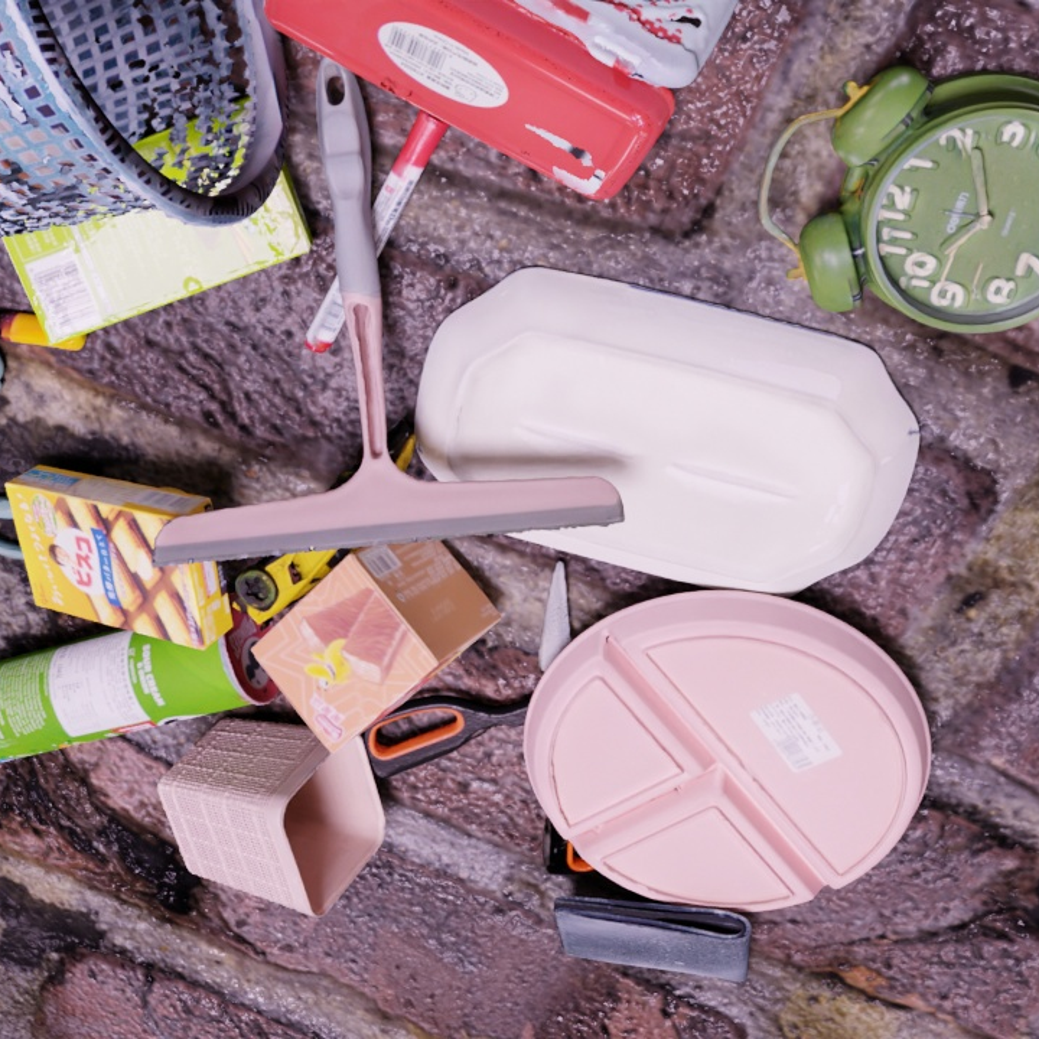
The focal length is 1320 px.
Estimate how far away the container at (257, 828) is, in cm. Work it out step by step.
Endpoints: (166, 817), (385, 817)
True size ≈ 13.9 cm
Size in the image = 385 - 166 = 219 px
Depth = focal length * true size / size in the image = 1320 * 13.9 / 219 = 83.8 cm
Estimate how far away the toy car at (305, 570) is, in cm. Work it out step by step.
Endpoints: (237, 608), (416, 440)
True size ≈ 14.1 cm
Size in the image = sqrt((416 - 237)^2 + (608 - 440)^2) = 245 px
Depth = focal length * true size / size in the image = 1320 * 14.1 / 245 = 76.0 cm
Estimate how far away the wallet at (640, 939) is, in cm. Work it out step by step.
Endpoints: (554, 918), (750, 948)
True size ≈ 12.6 cm
Size in the image = sqrt((750 - 554)^2 + (948 - 918)^2) = 198 px
Depth = focal length * true size / size in the image = 1320 * 12.6 / 198 = 84.0 cm
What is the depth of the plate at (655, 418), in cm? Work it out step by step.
Endpoints: (419, 373), (905, 497)
True size ≈ 26.9 cm
Size in the image = sqrt((905 - 419)^2 + (497 - 373)^2) = 502 px
Depth = focal length * true size / size in the image = 1320 * 26.9 / 502 = 70.7 cm
